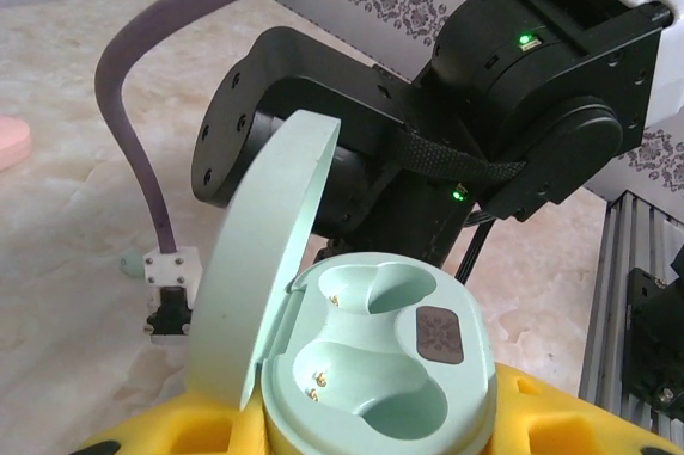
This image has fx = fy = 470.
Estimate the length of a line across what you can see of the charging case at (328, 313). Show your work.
Real size ≈ 5.1 cm
Opposite edges: (225, 219), (480, 452)
Size in the image = √((480 − 225)² + (452 − 219)²) = 345 px
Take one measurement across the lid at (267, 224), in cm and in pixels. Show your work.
Real size ≈ 5.2 cm
Opposite edges: (205, 394), (309, 112)
Size in the image = √((309 − 205)² + (394 − 112)²) = 301 px
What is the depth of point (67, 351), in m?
0.284
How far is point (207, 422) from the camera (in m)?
0.071
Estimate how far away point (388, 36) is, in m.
0.805
